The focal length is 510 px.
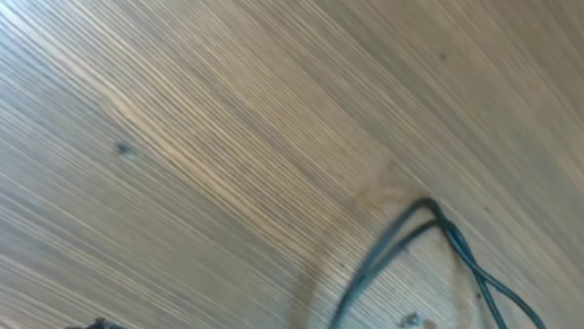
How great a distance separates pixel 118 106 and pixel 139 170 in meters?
0.038

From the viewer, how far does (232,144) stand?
0.325m

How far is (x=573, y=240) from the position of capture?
1.421ft

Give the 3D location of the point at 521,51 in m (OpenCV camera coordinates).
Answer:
(0.186, -0.092, 0.396)

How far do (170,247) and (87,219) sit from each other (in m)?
0.049

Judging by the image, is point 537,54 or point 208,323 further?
point 537,54

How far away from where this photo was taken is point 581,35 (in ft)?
1.367

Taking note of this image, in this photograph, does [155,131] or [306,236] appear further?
[306,236]

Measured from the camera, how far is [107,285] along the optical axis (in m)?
0.307

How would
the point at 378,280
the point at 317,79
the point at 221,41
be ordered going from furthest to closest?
the point at 378,280
the point at 317,79
the point at 221,41

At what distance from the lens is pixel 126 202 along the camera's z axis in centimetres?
30.7

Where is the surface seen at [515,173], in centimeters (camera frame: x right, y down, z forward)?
(18.4, 0.8, 40.4)

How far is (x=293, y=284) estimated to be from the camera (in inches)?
13.63

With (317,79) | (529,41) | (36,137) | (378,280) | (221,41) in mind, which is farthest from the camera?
(529,41)

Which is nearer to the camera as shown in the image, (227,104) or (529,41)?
(227,104)

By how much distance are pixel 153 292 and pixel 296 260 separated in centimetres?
9.2

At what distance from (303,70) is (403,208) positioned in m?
0.125

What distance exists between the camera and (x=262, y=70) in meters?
0.327

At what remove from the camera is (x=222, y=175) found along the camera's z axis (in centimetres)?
32.5

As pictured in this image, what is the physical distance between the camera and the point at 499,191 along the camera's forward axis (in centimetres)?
40.0

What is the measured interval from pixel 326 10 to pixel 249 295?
19.4cm

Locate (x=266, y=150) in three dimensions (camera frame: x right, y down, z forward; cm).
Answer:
(-1.5, -0.9, 33.3)

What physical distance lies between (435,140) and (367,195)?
0.069 meters
